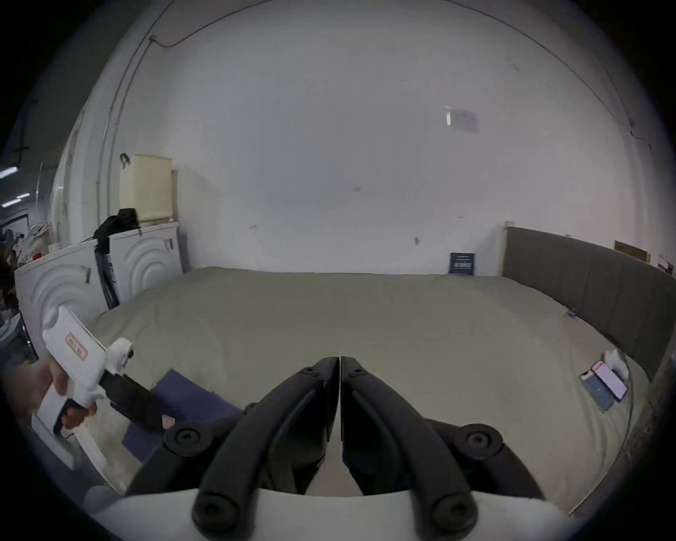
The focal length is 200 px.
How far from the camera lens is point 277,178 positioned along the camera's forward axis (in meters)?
1.043

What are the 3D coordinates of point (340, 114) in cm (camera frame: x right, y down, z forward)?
(1.5, -88.6, 90.8)

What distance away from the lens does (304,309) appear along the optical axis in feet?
2.141

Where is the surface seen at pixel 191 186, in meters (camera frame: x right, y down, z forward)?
(-1.053, -0.603, 1.099)

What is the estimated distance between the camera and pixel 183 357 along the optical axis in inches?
14.29

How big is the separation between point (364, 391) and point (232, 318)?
612 mm

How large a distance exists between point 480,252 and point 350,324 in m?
1.002

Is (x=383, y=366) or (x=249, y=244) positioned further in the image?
(x=249, y=244)

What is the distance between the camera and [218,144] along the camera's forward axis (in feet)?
3.285

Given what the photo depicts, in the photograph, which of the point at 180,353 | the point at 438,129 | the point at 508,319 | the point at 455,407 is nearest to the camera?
the point at 455,407

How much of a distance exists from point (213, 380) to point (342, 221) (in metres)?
0.952

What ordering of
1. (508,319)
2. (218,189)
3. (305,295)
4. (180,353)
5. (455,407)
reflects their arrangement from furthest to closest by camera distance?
1. (218,189)
2. (305,295)
3. (508,319)
4. (180,353)
5. (455,407)

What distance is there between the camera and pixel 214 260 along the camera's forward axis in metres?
1.225

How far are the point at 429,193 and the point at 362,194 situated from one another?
37.9cm

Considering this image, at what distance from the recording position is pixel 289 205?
1081 mm

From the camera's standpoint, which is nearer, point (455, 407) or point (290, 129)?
point (455, 407)

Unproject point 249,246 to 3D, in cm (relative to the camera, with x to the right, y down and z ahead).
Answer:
(-55.3, -15.2, 117.1)

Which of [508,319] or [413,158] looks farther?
[413,158]

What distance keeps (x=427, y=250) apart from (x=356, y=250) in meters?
0.410

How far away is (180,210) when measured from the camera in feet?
3.780

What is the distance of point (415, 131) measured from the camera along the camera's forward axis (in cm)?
89.7

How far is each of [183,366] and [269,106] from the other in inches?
53.59

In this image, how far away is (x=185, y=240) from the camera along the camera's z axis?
1.214 m
